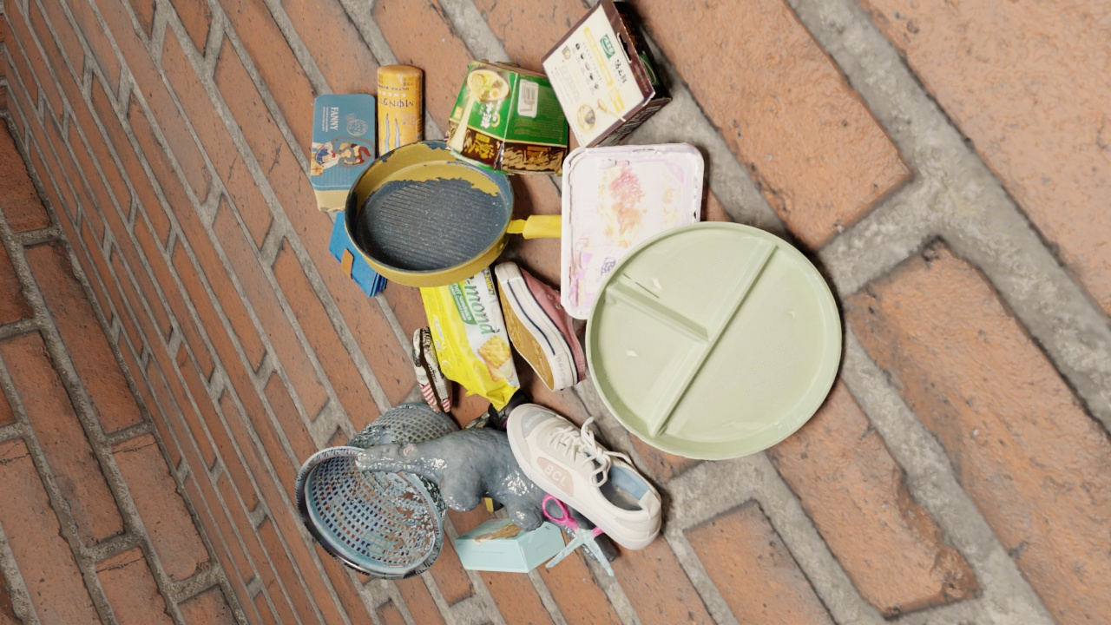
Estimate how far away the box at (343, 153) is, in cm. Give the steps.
Edge pixels: (341, 94), (341, 210)
Real span across the line of sight ≈ 16.2 cm
Span in pixels = 210 - 94 = 116 px
Focal length ≈ 800 px
Distance from the camera = focal length · real span / span in pixels = 800 · 16.2 / 116 = 111.7 cm
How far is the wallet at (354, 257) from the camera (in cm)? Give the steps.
Edge pixels: (336, 215), (384, 290)
Real span across the line of sight ≈ 14.2 cm
Span in pixels = √((384 - 336)² + (290 - 215)²) = 89 px
Distance from the camera = focal length · real span / span in pixels = 800 · 14.2 / 89 = 127.6 cm
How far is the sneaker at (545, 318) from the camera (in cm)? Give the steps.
Edge pixels: (505, 261), (569, 388)
Real span across the line of sight ≈ 16.6 cm
Span in pixels = √((569 - 505)² + (388 - 261)²) = 142 px
Distance from the camera = focal length · real span / span in pixels = 800 · 16.6 / 142 = 93.5 cm
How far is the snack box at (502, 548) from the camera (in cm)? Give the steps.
Edge pixels: (454, 541), (564, 547)
Real span across the line of sight ≈ 16.0 cm
Span in pixels = √((564 - 454)² + (547 - 541)²) = 110 px
Distance from the camera = focal length · real span / span in pixels = 800 · 16.0 / 110 = 116.4 cm
